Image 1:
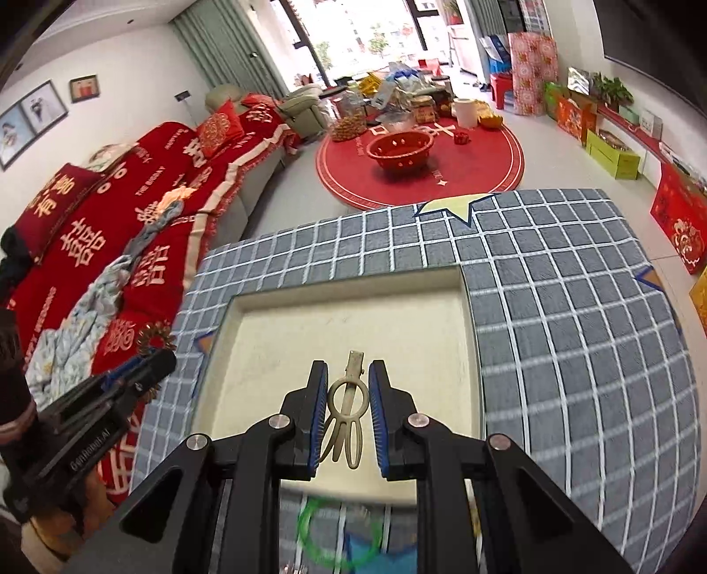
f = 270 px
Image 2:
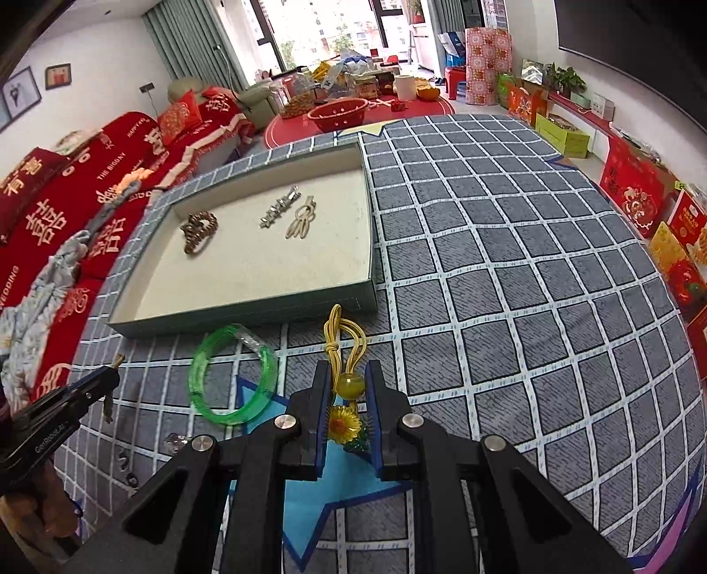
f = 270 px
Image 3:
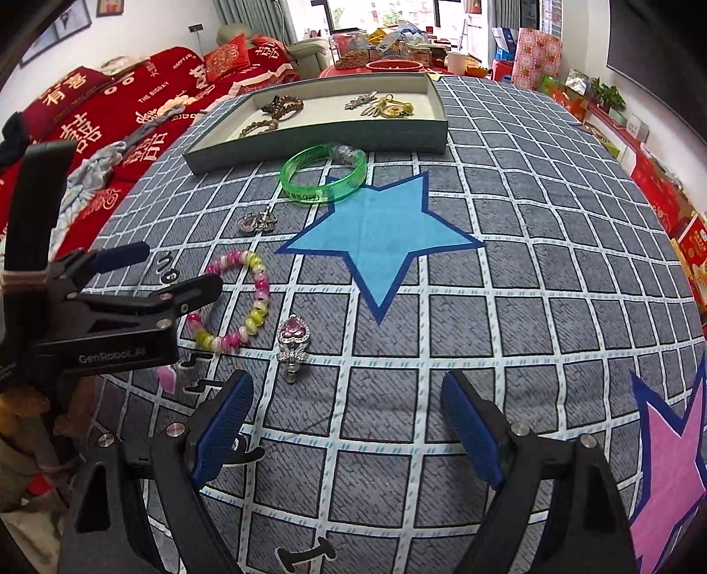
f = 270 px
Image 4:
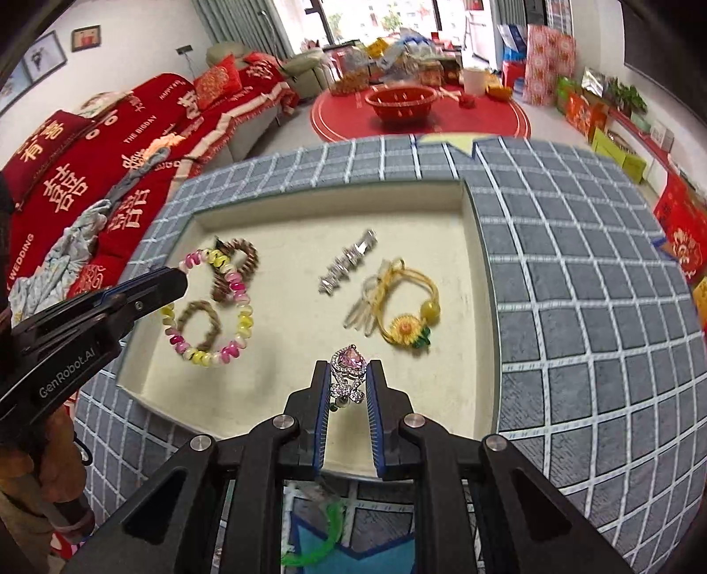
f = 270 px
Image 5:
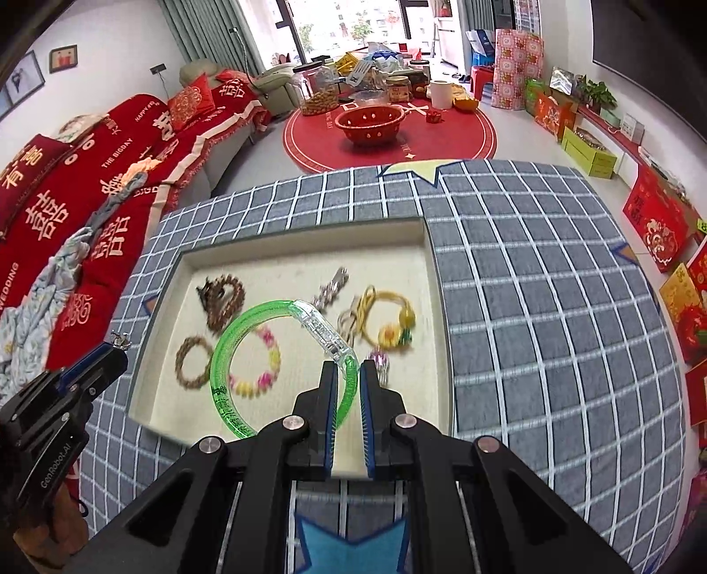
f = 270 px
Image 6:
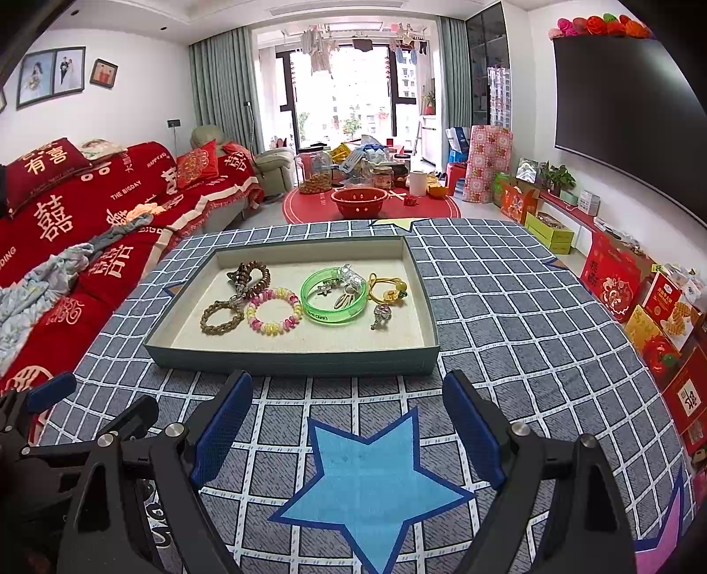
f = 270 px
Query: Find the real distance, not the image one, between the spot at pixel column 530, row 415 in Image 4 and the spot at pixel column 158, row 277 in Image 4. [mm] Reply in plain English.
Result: The spot at pixel column 530, row 415 in Image 4 and the spot at pixel column 158, row 277 in Image 4 are 235 millimeters apart.
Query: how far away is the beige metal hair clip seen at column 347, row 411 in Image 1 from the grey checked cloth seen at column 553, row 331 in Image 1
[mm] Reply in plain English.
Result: The distance of the grey checked cloth seen at column 553, row 331 in Image 1 from the beige metal hair clip seen at column 347, row 411 in Image 1 is about 219 millimeters.
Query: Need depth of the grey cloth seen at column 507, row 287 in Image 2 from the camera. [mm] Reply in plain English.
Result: The estimated depth of the grey cloth seen at column 507, row 287 in Image 2 from the camera is 171 millimeters.
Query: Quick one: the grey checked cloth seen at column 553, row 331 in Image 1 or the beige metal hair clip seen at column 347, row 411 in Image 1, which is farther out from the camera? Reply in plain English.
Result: As for the beige metal hair clip seen at column 347, row 411 in Image 1 and the grey checked cloth seen at column 553, row 331 in Image 1, the farther away is the grey checked cloth.
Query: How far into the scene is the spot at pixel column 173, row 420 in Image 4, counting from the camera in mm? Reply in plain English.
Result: The range from the camera to the spot at pixel column 173, row 420 in Image 4 is 144 millimeters.
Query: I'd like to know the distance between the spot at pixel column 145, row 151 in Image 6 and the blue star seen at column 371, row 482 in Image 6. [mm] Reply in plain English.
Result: Measured in 3D, the distance from the spot at pixel column 145, row 151 in Image 6 to the blue star seen at column 371, row 482 in Image 6 is 2426 millimeters.
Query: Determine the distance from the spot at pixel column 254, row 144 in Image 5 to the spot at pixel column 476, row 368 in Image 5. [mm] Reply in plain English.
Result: The direct distance between the spot at pixel column 254, row 144 in Image 5 and the spot at pixel column 476, row 368 in Image 5 works out to 2285 millimeters.
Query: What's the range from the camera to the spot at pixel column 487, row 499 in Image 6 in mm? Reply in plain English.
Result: The range from the camera to the spot at pixel column 487, row 499 in Image 6 is 131 millimeters.
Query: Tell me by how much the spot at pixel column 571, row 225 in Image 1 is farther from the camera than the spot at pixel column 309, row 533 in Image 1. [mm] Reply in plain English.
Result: The spot at pixel column 571, row 225 in Image 1 sits deeper in the scene than the spot at pixel column 309, row 533 in Image 1, by 78 millimeters.
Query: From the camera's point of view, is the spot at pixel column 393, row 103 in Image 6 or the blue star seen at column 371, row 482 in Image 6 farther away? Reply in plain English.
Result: Given the blue star seen at column 371, row 482 in Image 6 and the spot at pixel column 393, row 103 in Image 6, the farther one from the lens is the spot at pixel column 393, row 103 in Image 6.
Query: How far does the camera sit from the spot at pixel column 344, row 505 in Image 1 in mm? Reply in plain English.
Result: The depth of the spot at pixel column 344, row 505 in Image 1 is 188 millimeters.
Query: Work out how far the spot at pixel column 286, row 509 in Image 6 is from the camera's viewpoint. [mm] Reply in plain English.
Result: Measured from the camera, the spot at pixel column 286, row 509 in Image 6 is 140 millimeters away.
